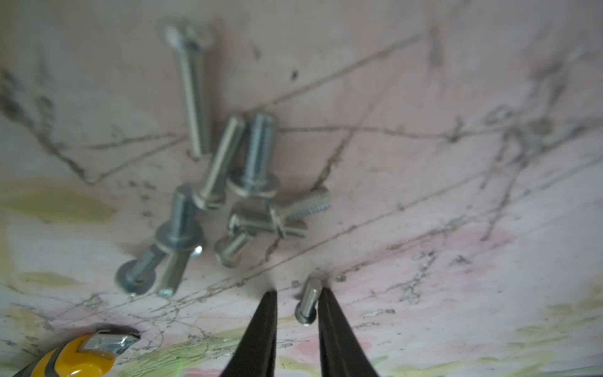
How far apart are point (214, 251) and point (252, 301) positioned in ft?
0.13

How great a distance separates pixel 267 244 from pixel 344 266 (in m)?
0.03

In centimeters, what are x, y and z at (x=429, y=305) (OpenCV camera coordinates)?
(6.6, 5.7, 10.6)

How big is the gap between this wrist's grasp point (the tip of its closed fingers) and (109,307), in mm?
91

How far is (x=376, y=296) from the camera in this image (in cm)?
9.9

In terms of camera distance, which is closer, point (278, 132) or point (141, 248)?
point (278, 132)

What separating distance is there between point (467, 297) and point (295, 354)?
0.402 ft

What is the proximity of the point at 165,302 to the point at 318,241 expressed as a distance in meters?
0.08

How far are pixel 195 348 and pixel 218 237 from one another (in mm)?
124

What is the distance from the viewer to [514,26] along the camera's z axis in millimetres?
35

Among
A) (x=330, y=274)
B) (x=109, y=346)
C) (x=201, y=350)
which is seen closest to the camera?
(x=330, y=274)

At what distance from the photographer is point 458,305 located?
0.11 metres

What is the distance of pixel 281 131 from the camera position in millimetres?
46

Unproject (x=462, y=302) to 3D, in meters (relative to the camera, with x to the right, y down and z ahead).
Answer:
(0.082, 0.055, 0.105)

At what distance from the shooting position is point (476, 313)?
114 mm

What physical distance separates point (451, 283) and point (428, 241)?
0.119 ft

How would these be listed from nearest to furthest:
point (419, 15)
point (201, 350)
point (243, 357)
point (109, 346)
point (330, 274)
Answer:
point (419, 15) < point (243, 357) < point (330, 274) < point (109, 346) < point (201, 350)

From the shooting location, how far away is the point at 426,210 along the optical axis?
0.206 ft

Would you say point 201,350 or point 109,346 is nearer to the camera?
point 109,346

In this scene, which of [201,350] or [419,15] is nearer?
[419,15]

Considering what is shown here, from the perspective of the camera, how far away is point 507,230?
7.0 cm

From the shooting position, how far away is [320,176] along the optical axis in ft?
0.18

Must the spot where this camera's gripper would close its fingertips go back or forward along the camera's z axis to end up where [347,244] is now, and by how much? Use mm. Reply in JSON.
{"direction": "back", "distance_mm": 23}

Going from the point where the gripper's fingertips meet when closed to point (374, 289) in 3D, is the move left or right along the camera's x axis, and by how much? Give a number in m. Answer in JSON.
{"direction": "right", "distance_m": 0.034}

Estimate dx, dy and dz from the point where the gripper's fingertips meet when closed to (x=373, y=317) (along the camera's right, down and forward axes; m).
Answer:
(0.041, 0.017, 0.020)

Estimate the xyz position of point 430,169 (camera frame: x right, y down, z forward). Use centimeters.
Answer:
(3.3, -0.3, 5.3)

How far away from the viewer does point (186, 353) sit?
152mm
